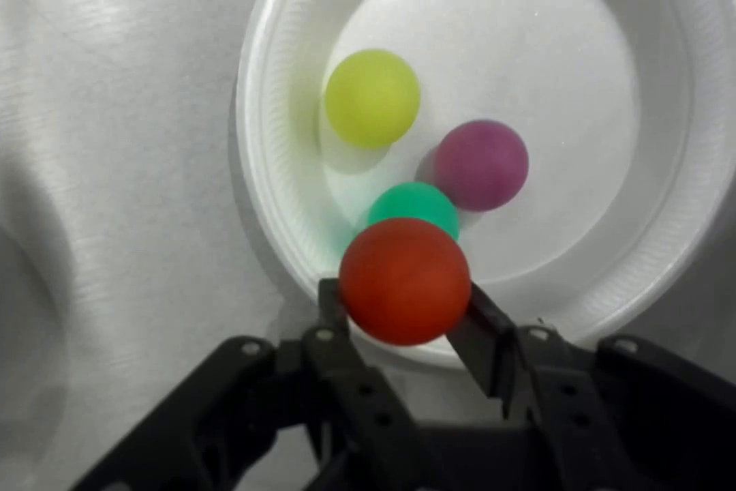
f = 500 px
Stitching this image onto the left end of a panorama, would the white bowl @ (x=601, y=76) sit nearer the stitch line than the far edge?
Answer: Yes
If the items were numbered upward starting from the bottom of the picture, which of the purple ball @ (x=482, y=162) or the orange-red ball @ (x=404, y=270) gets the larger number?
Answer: The purple ball
